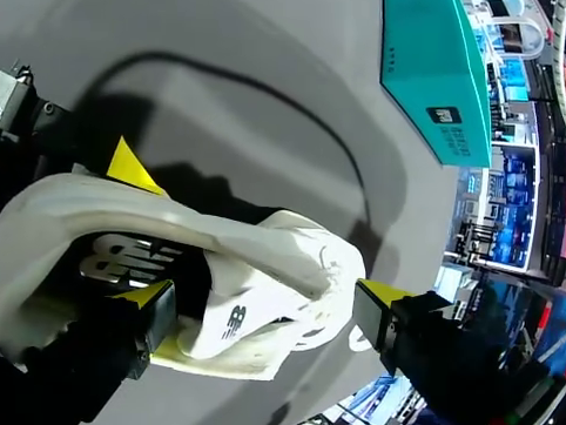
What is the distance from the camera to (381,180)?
337 mm

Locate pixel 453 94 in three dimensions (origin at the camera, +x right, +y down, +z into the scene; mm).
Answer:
(243, -157, 258)

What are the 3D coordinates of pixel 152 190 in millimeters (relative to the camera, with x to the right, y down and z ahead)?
(-71, -11, 122)

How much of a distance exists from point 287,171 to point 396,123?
0.781 feet

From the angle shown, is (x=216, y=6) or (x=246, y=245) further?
(x=216, y=6)

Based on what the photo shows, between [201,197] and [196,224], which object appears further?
[201,197]

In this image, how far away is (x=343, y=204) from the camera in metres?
0.289

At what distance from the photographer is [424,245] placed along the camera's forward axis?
20.82 inches

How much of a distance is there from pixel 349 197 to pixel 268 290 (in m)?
0.213

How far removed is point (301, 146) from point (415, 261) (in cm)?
42.7

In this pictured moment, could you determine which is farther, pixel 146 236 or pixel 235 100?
pixel 235 100

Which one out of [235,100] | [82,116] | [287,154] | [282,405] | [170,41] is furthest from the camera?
[282,405]

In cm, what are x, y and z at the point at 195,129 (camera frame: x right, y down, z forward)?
(-6.4, -6.1, 16.8)

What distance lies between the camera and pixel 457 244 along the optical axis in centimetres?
427.0

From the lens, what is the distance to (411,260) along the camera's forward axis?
481 millimetres

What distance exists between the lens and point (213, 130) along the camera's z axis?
0.177 meters

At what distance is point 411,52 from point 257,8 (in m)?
0.232

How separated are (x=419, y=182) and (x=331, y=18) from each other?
1.141ft

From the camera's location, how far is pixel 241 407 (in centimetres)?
25.2

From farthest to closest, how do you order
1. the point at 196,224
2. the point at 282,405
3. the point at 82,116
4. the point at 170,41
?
the point at 282,405
the point at 170,41
the point at 82,116
the point at 196,224

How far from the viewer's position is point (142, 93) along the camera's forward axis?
0.137m

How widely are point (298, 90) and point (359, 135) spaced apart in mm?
109

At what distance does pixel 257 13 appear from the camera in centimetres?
17.5
